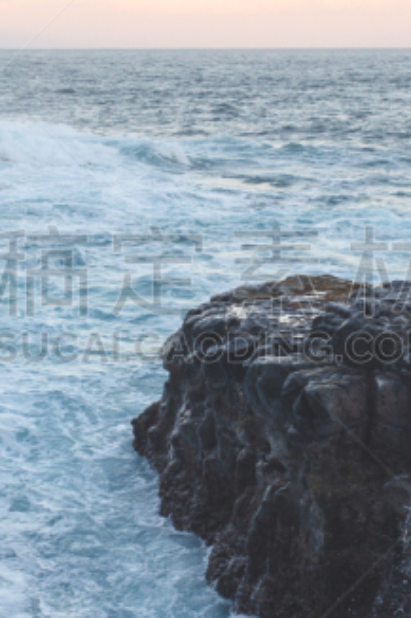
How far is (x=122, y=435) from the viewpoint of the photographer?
12.3 m

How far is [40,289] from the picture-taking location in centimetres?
1803

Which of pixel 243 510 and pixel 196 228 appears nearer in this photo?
pixel 243 510

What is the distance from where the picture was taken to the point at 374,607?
8.11 m

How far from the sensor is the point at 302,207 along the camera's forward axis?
24981mm

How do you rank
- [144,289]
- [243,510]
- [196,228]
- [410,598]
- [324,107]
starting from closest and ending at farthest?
[410,598] < [243,510] < [144,289] < [196,228] < [324,107]

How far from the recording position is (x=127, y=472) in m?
11.5

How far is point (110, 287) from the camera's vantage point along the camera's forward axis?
18109mm

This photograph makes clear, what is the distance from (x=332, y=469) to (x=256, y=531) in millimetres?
1170

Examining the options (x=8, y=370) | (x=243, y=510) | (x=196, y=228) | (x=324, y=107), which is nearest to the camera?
(x=243, y=510)

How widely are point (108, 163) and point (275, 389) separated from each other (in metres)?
24.6

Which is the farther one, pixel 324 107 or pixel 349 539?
pixel 324 107

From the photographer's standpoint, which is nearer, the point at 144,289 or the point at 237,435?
the point at 237,435

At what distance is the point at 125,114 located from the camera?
49817 millimetres

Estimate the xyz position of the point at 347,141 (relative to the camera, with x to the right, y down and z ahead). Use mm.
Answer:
(5804, -6858, 38876)

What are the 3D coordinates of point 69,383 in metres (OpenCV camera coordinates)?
(-1.96, 1.07, 13.78)

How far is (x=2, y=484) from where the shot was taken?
1115 cm

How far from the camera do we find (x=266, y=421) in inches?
356

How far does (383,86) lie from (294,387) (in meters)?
70.9

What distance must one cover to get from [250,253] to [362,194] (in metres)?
7.67

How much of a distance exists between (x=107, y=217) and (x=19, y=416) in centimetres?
1215

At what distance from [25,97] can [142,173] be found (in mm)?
34415

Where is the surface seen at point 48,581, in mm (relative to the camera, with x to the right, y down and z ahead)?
(-1546, 2672, 9442)
